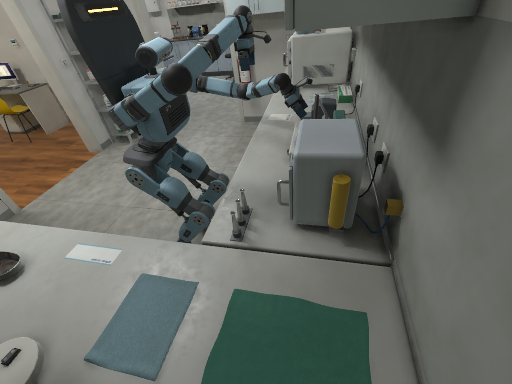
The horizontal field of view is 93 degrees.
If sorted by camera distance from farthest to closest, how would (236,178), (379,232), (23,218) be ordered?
1. (23,218)
2. (236,178)
3. (379,232)

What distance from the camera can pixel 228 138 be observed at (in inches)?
139.10

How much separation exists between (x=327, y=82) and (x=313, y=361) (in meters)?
2.050

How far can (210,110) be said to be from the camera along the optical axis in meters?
4.516

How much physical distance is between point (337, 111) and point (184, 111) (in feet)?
2.866

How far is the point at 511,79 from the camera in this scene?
323 mm

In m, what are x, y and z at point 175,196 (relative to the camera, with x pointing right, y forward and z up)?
(-0.490, 1.488, -0.027)

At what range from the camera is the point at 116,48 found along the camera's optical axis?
1179mm

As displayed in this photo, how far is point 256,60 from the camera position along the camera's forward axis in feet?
10.965

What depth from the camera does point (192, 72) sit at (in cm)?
83.7

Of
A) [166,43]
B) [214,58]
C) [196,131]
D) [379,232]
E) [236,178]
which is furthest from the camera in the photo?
[196,131]

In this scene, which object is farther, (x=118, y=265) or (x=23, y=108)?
(x=23, y=108)

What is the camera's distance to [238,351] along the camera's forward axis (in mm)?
588

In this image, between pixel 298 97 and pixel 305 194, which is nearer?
pixel 305 194

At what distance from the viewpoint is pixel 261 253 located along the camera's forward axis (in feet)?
2.644

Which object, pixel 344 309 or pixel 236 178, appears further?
pixel 236 178

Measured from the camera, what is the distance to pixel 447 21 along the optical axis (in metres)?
0.500

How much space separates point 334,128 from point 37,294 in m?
1.083

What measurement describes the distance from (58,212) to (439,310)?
3209 millimetres

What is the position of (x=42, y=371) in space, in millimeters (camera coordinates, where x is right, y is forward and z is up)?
(-522, 597, -439)

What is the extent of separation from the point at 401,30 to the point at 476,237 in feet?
2.421

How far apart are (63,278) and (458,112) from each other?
1.149 meters

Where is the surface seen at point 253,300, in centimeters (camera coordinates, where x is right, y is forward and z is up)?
(-0.7, 68.3, -30.4)
